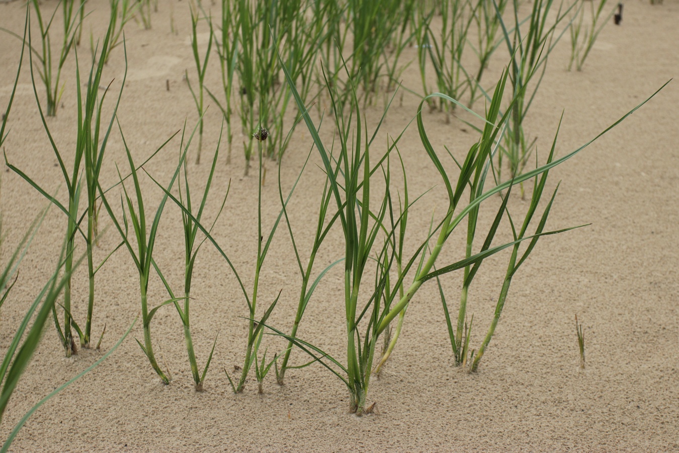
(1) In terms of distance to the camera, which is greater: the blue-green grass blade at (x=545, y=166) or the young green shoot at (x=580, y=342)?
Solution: the young green shoot
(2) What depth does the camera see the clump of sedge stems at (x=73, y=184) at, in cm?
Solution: 91.9 centimeters
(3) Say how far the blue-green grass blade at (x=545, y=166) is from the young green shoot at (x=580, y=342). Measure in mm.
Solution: 253 millimeters
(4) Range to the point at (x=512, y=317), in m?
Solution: 1.103 meters
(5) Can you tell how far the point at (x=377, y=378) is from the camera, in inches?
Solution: 39.5 inches
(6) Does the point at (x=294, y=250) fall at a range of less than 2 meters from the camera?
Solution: yes
